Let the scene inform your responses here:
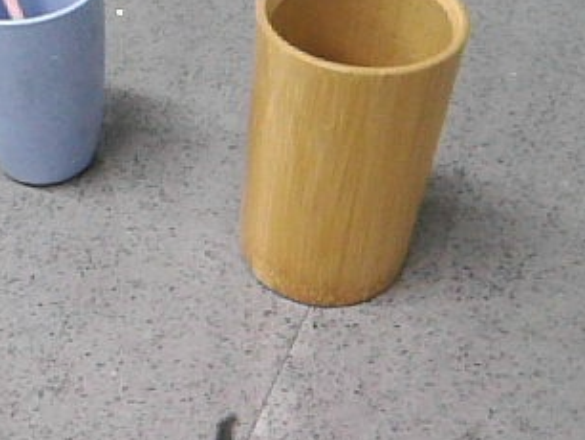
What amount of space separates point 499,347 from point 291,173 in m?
0.126

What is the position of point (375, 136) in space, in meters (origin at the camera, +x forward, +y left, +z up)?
(0.367, -0.031, 0.031)

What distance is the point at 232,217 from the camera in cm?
47.6

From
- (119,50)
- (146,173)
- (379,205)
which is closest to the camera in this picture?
(379,205)

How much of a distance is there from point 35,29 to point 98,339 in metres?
0.138

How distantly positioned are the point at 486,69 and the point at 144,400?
0.306 meters

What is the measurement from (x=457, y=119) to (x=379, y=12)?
0.492 ft

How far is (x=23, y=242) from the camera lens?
45.2 cm

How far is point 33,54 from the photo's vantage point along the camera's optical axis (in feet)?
1.348

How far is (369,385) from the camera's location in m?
0.407

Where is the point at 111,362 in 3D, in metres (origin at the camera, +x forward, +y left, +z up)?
(0.404, 0.079, -0.062)

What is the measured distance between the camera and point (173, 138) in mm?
515

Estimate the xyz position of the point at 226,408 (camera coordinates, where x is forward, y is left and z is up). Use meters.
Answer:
(0.392, 0.028, -0.079)

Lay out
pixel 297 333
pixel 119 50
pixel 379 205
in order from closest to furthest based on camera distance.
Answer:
pixel 379 205, pixel 297 333, pixel 119 50

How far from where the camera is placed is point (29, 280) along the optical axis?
435mm

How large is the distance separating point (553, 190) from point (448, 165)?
0.054m

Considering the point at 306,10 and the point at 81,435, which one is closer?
the point at 81,435

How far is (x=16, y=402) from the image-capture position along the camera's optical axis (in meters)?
0.385

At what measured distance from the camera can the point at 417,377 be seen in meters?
0.412

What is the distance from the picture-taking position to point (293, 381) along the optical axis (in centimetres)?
40.5

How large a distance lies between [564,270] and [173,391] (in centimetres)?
19.8

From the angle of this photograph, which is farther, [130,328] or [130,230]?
[130,230]
